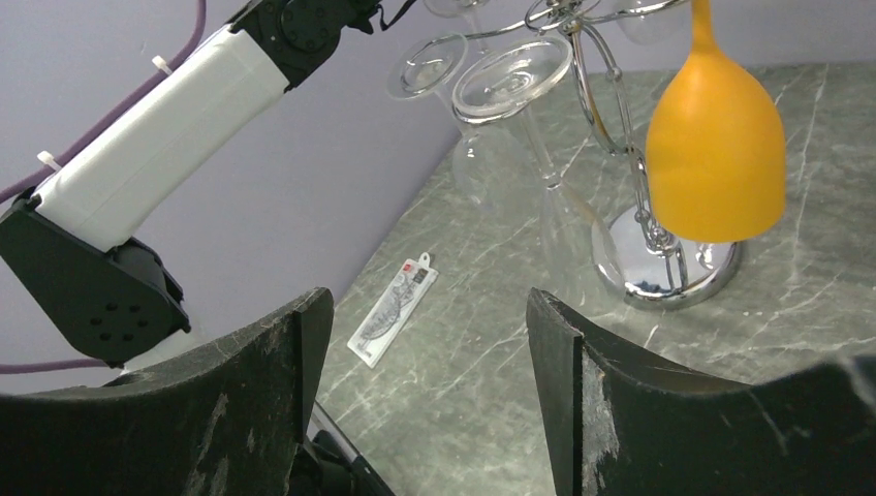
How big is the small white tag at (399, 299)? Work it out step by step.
Real size ≈ 19.0 cm
Edges: (359, 357), (430, 257)
Size in pixels = √((430 − 359)² + (357 − 257)²) = 123 px
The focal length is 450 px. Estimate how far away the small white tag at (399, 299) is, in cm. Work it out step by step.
Distance from the camera = focal length × real size / size in pixels = 450 × 19.0 / 123 = 69.5 cm
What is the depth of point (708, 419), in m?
0.047
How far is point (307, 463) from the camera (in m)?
0.496
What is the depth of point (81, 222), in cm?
29.7
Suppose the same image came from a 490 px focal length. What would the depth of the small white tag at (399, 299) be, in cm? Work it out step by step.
Distance from the camera = focal length × real size / size in pixels = 490 × 19.0 / 123 = 75.7 cm
